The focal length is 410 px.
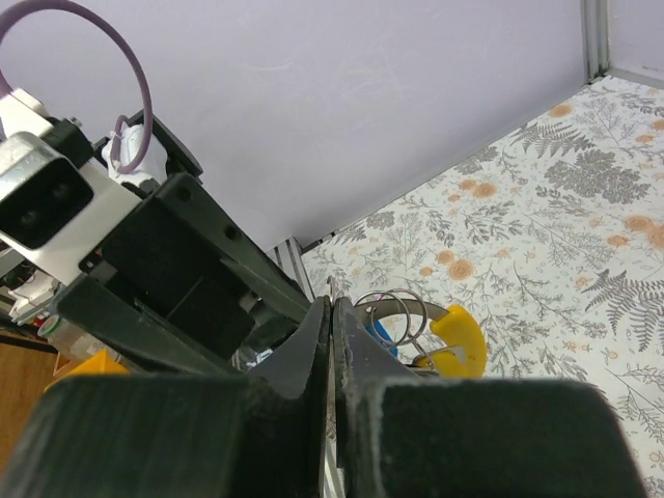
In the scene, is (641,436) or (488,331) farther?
(488,331)

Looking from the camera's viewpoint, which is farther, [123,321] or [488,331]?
[488,331]

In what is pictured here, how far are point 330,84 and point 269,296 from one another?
1.989 feet

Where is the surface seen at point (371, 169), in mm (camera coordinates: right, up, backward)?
(75, 174, -844)

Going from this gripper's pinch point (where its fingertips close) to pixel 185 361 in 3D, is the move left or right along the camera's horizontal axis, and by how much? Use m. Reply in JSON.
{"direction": "left", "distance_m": 0.071}

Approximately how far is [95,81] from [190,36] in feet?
0.538

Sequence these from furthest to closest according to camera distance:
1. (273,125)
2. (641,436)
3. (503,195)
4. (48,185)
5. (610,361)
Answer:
(273,125), (503,195), (610,361), (641,436), (48,185)

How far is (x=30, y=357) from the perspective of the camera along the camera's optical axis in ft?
6.572

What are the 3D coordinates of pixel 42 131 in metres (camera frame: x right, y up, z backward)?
(-0.136, 0.057, -0.186)

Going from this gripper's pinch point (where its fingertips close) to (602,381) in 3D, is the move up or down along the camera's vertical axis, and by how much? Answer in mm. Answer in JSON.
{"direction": "down", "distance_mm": 120}

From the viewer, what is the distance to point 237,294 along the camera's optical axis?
9.78 inches

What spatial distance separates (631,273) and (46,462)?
0.612 m

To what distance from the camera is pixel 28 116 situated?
189mm

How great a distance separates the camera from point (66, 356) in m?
0.783

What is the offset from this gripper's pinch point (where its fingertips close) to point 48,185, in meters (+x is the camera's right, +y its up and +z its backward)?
(-0.128, 0.049, -0.030)

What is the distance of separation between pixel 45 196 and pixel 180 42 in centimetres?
55.4

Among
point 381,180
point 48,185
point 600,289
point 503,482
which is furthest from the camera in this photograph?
point 381,180

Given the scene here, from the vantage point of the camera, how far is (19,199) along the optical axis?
0.170m

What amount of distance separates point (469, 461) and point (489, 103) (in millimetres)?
909

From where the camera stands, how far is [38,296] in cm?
121.7

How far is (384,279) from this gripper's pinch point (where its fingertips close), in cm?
54.0

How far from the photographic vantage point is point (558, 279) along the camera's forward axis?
539 millimetres

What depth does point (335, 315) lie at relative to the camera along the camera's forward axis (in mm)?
122

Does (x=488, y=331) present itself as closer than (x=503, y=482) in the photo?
No

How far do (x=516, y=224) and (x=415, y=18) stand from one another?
0.395m

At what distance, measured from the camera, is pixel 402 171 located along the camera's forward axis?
34.10 inches

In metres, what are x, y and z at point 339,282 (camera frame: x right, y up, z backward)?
(0.007, -0.052, -0.728)
